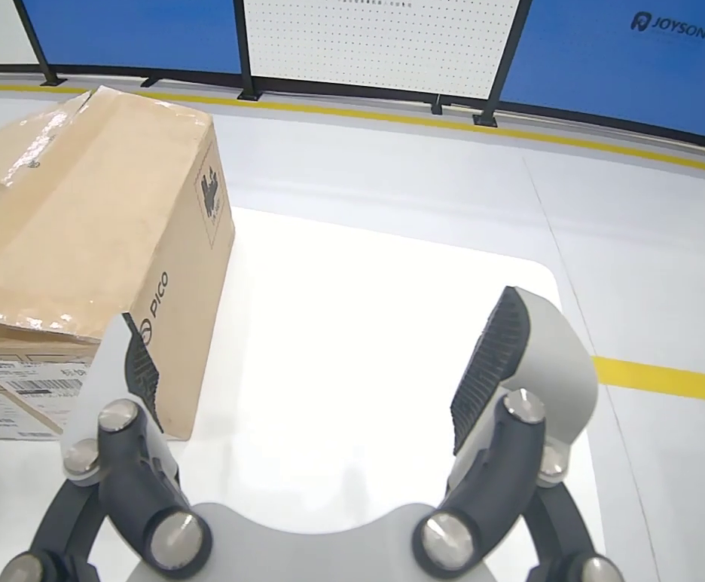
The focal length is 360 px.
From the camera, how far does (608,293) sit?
1426mm

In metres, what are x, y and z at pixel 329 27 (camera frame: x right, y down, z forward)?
(-0.140, -1.472, 1.987)

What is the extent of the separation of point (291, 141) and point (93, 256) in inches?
72.96

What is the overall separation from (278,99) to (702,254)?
2.331 m

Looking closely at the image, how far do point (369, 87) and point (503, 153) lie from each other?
35.60 inches

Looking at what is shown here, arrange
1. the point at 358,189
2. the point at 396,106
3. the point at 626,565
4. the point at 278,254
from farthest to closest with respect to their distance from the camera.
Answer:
the point at 396,106 → the point at 358,189 → the point at 626,565 → the point at 278,254

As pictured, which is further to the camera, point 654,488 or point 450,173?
point 450,173

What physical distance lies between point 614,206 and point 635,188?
0.896ft

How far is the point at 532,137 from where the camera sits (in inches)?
84.35

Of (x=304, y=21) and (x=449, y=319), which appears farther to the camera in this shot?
(x=304, y=21)

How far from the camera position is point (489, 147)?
79.84 inches

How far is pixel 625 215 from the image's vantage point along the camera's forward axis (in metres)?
1.749

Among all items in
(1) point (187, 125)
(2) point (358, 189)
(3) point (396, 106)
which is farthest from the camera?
(3) point (396, 106)

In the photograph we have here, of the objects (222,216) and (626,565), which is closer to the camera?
(222,216)

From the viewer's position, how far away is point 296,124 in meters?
2.047

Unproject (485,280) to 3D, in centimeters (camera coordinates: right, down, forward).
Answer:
(16.4, -0.6, 47.9)

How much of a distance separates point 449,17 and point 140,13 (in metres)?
1.785

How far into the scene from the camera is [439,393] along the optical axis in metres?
0.379

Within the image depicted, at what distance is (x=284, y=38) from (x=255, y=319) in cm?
224.3

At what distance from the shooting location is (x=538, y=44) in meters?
1.934

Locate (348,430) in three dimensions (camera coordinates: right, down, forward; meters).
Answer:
(-0.008, 0.135, 0.347)

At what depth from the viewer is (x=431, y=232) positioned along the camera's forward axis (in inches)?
60.78

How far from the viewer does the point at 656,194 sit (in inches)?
74.26
